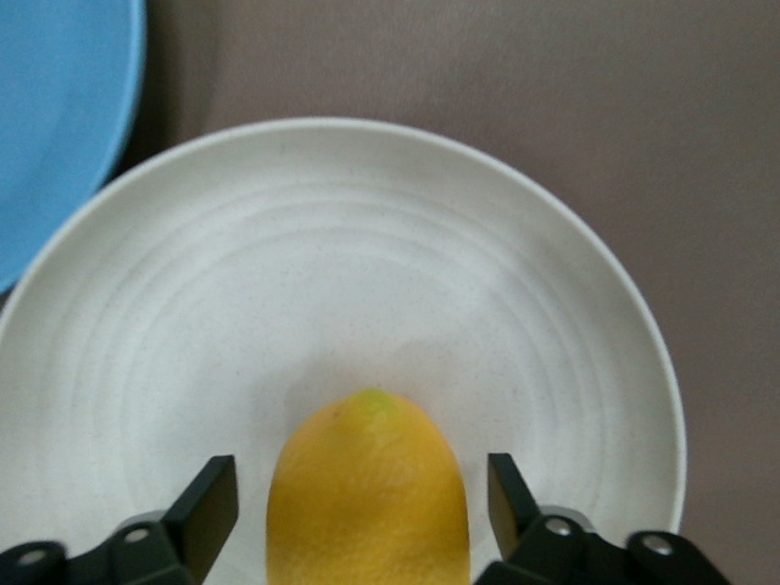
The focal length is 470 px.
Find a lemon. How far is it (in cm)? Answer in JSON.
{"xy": [367, 499], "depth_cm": 12.0}
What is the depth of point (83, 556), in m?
0.106
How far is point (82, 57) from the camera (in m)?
0.148
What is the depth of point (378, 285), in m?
0.160
